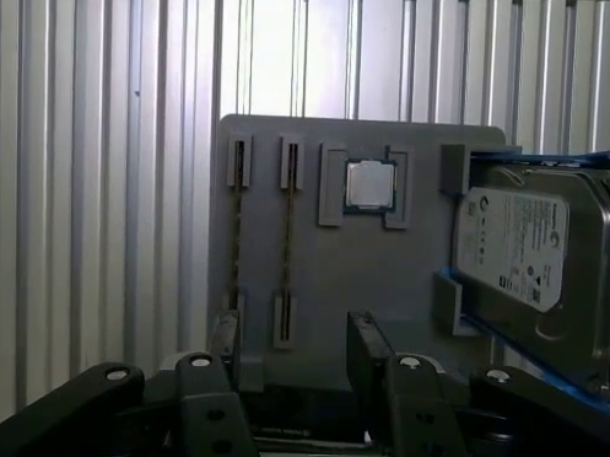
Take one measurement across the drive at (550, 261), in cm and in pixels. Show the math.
True span ≈ 10.2 cm
Edge pixels: (543, 366), (558, 164)
Span in pixels = √((558 - 543)² + (366 - 164)²) = 203 px
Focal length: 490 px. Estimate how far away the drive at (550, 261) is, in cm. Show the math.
Depth = focal length × true span / span in pixels = 490 × 10.2 / 203 = 24.6 cm
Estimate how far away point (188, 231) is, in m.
0.353
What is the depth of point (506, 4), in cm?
35.0
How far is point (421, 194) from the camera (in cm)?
34.8
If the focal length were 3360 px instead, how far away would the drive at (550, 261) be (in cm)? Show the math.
Depth = focal length × true span / span in pixels = 3360 × 10.2 / 203 = 168.8 cm
